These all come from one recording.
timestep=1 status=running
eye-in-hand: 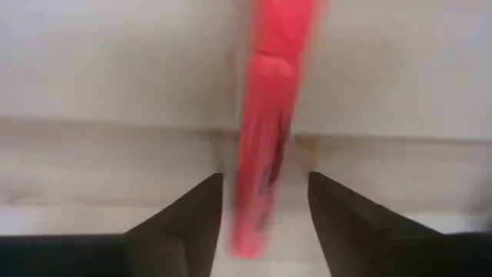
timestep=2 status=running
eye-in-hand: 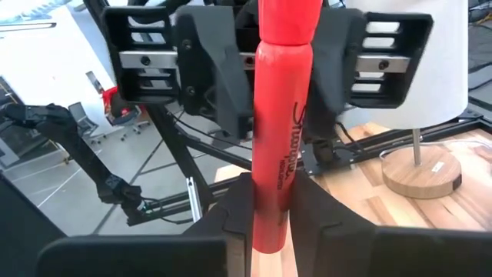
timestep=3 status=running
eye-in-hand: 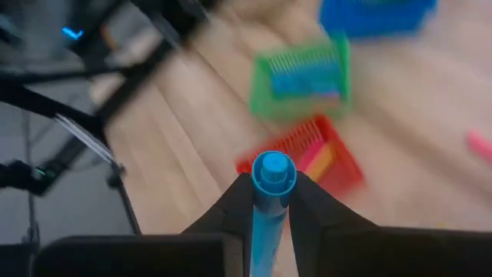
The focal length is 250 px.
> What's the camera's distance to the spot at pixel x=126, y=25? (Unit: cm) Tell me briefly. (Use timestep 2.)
About 14.1 cm.
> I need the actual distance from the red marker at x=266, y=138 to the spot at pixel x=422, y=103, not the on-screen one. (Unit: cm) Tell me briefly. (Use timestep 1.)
Just about 6.0 cm.
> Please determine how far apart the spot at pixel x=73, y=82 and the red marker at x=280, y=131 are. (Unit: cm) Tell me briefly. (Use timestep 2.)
Just about 577.7 cm.
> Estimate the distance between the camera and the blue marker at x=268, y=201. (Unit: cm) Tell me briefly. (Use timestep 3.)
Depth: 9.7 cm.
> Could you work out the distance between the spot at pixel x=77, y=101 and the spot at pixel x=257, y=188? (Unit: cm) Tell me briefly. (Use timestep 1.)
Looks like 7.9 cm.
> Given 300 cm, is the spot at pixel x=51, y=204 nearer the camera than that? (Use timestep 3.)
yes
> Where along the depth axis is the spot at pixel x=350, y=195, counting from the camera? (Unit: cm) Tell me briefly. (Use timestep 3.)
Looks like 34.8 cm.
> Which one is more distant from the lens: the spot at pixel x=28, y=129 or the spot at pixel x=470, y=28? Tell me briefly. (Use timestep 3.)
The spot at pixel x=28, y=129, by depth.
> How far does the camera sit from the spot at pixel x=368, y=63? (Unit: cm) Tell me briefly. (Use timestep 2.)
About 14.2 cm from the camera.
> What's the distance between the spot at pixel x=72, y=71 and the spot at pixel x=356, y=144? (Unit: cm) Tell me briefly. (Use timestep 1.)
They're about 11.2 cm apart.
